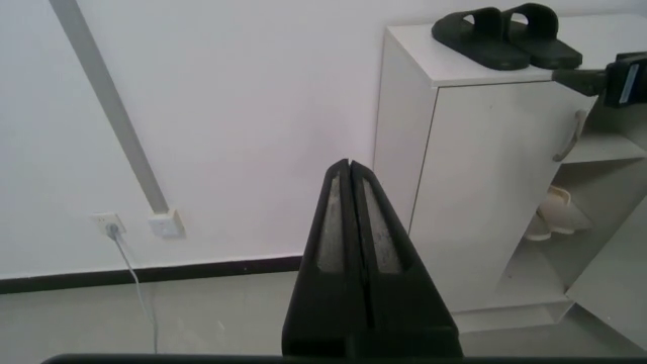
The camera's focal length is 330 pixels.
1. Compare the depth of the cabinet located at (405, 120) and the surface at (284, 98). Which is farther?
The surface at (284, 98) sits farther back.
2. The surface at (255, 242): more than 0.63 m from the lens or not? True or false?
true
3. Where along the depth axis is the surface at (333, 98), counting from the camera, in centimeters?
59.1 cm or so.
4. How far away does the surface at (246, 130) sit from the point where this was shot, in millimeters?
That's 612 mm.
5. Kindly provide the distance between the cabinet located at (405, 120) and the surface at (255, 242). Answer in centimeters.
Just about 49.5 cm.
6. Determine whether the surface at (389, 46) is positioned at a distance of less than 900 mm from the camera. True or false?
true
